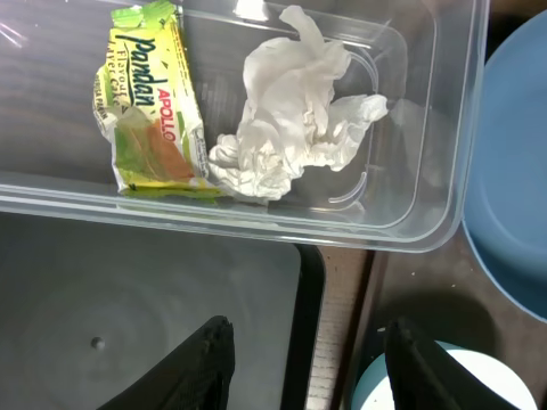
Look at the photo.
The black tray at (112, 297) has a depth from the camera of 9.9 in.
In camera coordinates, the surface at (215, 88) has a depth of 9.4 in.
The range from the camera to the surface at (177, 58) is 8.7 in.
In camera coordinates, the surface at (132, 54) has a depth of 8.6 in.
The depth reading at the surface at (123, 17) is 8.4 in.
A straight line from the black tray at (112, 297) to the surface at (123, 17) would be 6.7 in long.
